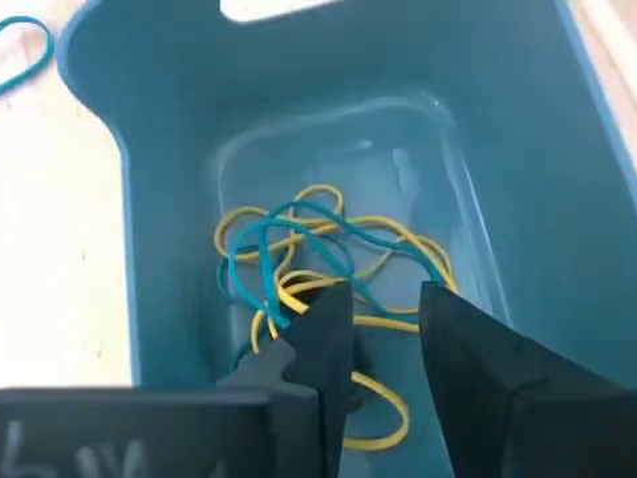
dist the point at (x=201, y=335) to the point at (x=377, y=80)?
A. 5.0 inches
B. 10.6 inches
C. 2.4 inches
Answer: A. 5.0 inches
Measure how far the point at (x=636, y=23) and the point at (x=381, y=254) are from each other.
A. 6.3 inches
B. 2.1 inches
C. 4.3 inches
D. 3.0 inches
Answer: A. 6.3 inches
how far away is the point at (x=506, y=250) from the camera in this shot
A. 6.3 inches
B. 4.5 inches
Answer: A. 6.3 inches
Say the depth of the point at (x=201, y=335).
A. 2.2 inches
B. 3.2 inches
C. 4.6 inches
D. 6.6 inches
Answer: D. 6.6 inches
Say how far the point at (x=243, y=349) is from the point at (x=506, y=250).
A. 4.4 inches
B. 2.1 inches
C. 3.0 inches
Answer: A. 4.4 inches
What's the z-distance of the point at (x=377, y=80) from the camera?
A. 7.2 inches
B. 3.5 inches
Answer: A. 7.2 inches
depth from camera for the point at (x=636, y=23)
A. 3.9 inches
B. 7.4 inches
Answer: B. 7.4 inches
What's the camera's distance to the point at (x=381, y=254)?
A. 6.9 inches
B. 11.6 inches
Answer: A. 6.9 inches
